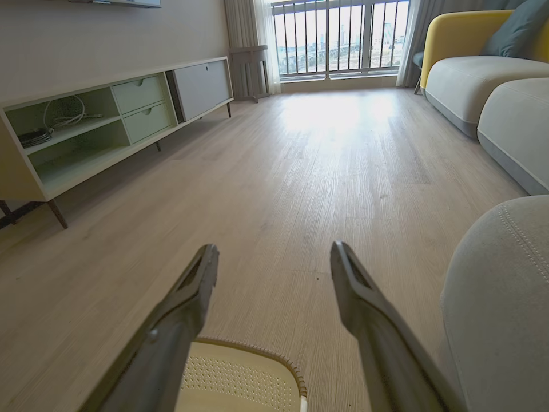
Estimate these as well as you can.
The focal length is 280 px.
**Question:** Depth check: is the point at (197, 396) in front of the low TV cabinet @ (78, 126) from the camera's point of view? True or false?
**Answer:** true

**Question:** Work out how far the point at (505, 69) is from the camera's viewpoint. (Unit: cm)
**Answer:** 137.2 cm

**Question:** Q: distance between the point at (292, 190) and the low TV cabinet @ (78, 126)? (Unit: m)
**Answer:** 1.025 m

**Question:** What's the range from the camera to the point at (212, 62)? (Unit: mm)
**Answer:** 2236 mm

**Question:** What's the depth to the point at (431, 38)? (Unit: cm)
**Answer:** 225.2 cm

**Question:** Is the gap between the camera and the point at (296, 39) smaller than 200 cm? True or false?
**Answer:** false

